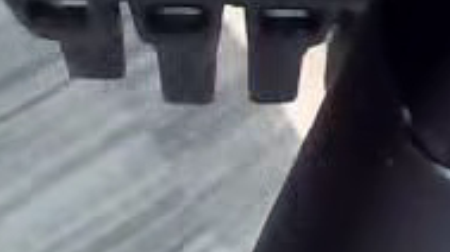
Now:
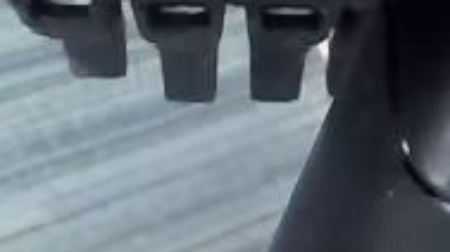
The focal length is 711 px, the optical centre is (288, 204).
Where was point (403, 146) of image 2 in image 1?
on the gripper
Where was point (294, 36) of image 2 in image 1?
on the gripper
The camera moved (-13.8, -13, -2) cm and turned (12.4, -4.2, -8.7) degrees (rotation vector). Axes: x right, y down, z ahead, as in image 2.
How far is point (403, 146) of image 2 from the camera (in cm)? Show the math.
Same point in image 1: it moves with the camera, so can't triangulate
Estimated depth ≈ 4.3 cm
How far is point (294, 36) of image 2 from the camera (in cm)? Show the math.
Same point in image 1: it moves with the camera, so can't triangulate
Estimated depth ≈ 12.8 cm
